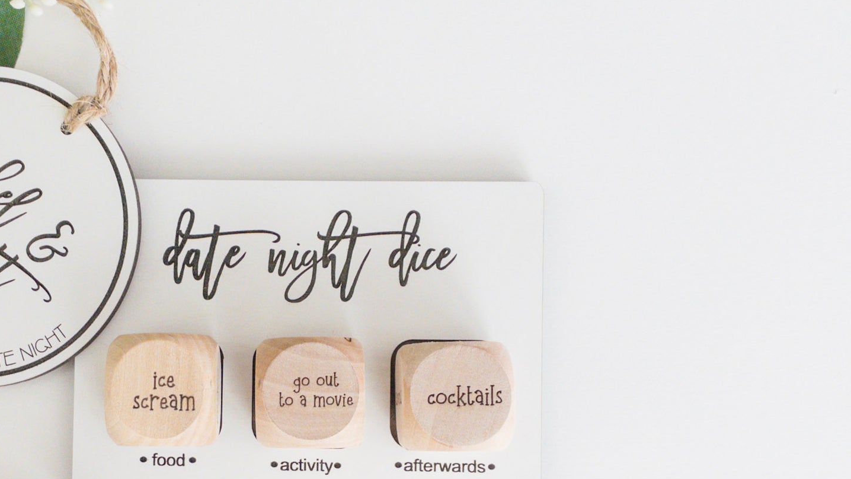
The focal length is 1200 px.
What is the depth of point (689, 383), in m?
0.29
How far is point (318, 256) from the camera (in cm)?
29.0
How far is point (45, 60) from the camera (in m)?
0.30
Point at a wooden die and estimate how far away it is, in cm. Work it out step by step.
Location: (451, 395)
Endpoints: (391, 388), (512, 402)
Size in pixels = sqrt((512 - 391)**2 + (402 - 388)**2) = 122 px
Real size ~ 2.7 cm
Depth = focal length * real size / size in pixels = 1200 * 2.7 / 122 = 26.6 cm
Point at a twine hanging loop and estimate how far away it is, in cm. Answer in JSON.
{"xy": [86, 19], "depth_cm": 28.3}
